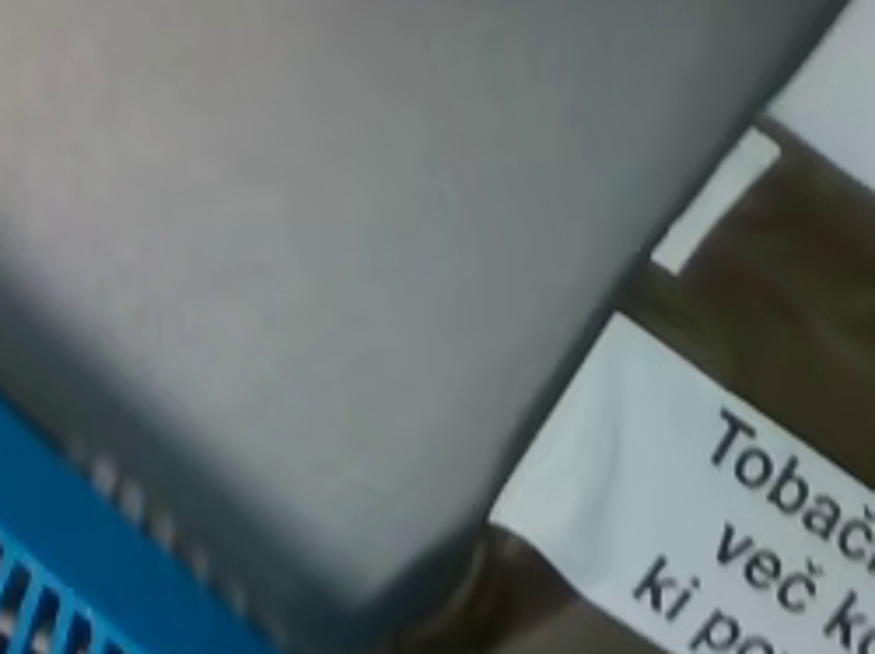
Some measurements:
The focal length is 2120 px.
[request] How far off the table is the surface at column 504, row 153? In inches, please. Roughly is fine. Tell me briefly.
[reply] Its height is 0 inches.
